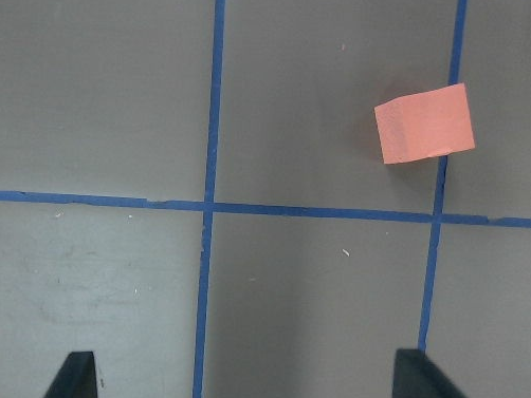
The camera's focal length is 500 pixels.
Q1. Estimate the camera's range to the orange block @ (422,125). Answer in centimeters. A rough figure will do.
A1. about 45 cm

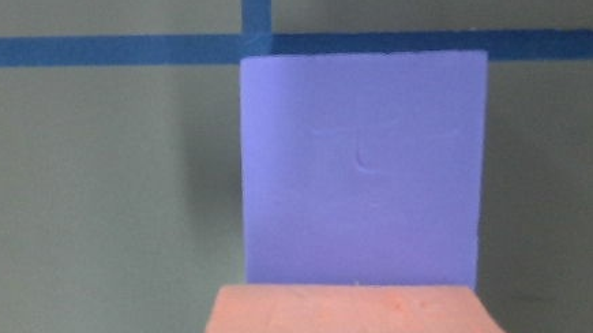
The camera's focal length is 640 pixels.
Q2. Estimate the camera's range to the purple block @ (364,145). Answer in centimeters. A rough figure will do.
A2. about 15 cm

